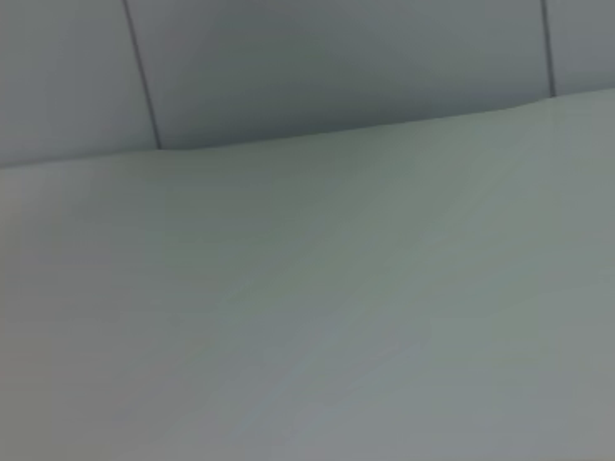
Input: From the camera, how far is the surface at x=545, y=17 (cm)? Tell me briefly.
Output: Approximately 88.4 cm.
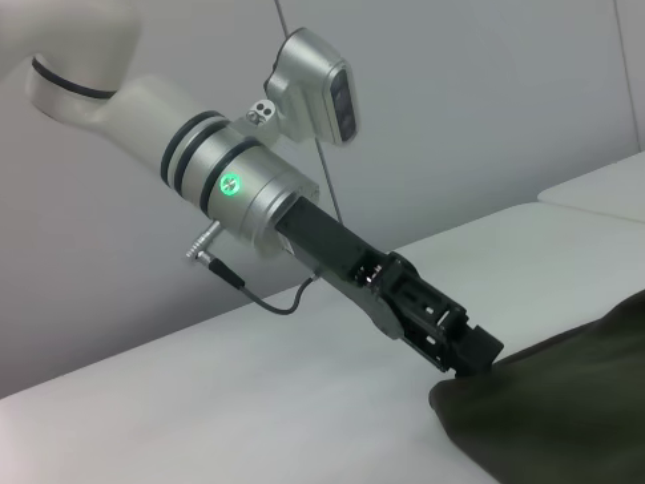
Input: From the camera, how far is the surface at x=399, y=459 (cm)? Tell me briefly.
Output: Approximately 46.5 cm.
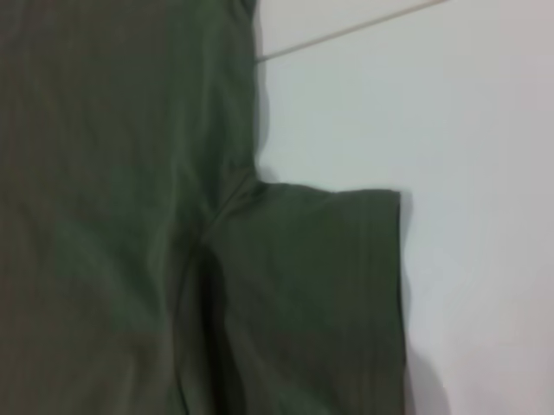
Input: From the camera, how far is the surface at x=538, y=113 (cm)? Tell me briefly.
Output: Approximately 26.6 cm.
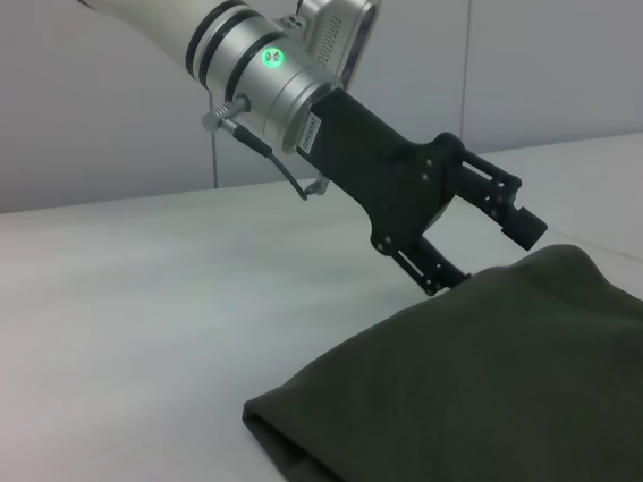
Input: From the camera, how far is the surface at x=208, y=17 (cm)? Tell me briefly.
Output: Approximately 45.4 cm.
